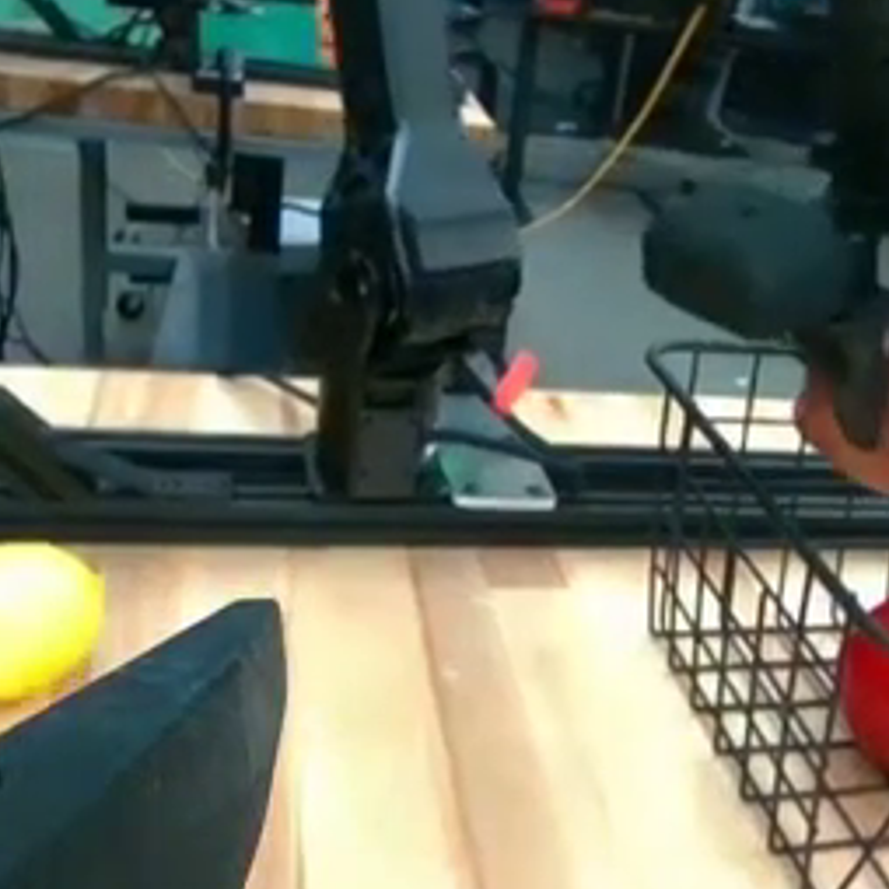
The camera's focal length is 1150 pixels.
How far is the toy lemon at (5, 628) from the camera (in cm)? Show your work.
Physical size ≈ 5.4 cm
Edges: (5, 544), (5, 701)
Size in the image = 701 - 544 = 157 px
Depth = focal length · physical size / size in the image = 1150 · 5.4 / 157 = 39.6 cm
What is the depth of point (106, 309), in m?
2.451
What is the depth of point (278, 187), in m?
2.345
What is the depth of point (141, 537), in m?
0.501
